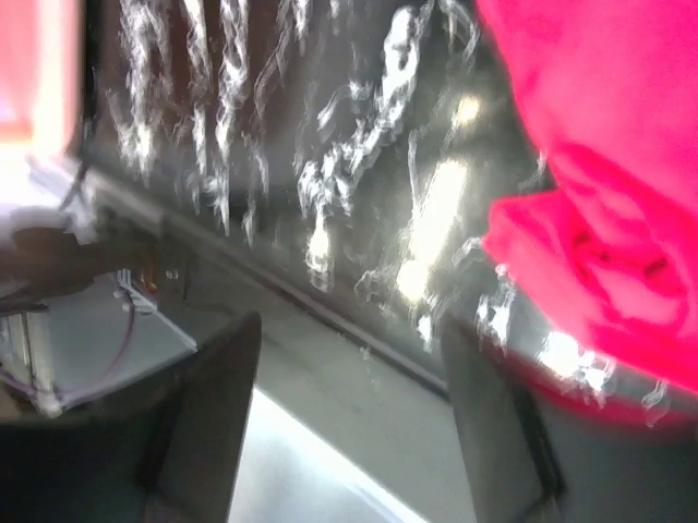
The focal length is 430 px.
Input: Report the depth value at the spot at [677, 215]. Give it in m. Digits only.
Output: 0.190
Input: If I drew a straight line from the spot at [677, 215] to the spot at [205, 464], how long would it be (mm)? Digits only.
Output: 214
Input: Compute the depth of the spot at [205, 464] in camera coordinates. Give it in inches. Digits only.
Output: 3.7
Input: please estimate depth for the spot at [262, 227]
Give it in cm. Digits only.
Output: 39.0
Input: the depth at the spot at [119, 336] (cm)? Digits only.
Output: 59.4
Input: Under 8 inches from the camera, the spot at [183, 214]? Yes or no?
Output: No.
